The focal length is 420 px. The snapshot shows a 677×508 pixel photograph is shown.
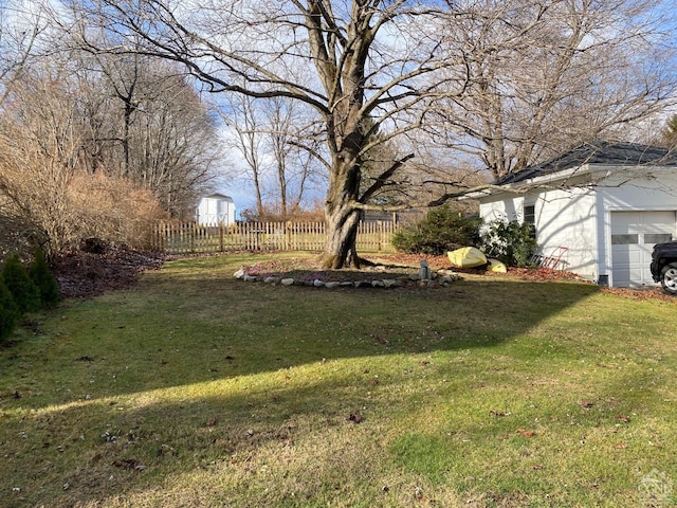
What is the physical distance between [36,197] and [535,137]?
991 cm

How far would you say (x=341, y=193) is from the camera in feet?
34.1

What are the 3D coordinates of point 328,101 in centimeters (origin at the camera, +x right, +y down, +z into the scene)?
(-24, -371, 1020)

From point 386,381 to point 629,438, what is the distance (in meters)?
1.86

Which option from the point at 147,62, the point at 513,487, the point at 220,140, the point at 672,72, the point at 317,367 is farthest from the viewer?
the point at 220,140

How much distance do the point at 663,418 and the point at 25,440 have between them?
4.55 metres

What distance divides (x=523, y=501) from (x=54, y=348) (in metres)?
4.87

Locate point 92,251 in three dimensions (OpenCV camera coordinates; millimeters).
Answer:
(-7052, -76, 12047)

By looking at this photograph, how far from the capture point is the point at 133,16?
7.20 meters

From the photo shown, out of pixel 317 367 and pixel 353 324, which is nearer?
pixel 317 367

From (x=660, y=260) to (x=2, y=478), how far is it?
11.7m

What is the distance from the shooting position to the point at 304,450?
273 cm

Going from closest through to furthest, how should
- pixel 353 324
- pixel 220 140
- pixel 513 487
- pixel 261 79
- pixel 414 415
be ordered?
pixel 513 487
pixel 414 415
pixel 353 324
pixel 261 79
pixel 220 140

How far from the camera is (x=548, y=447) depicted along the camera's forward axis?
9.00 ft

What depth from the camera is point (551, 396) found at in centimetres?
358

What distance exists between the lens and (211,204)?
128ft

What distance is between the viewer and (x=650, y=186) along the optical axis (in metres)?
10.9

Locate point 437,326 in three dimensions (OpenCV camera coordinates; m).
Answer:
(1.40, 1.03, 5.95)

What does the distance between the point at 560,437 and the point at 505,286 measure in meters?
7.18

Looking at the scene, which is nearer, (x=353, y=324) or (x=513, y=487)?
(x=513, y=487)

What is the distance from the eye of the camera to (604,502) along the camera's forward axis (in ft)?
7.21

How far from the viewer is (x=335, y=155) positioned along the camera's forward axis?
10305 mm
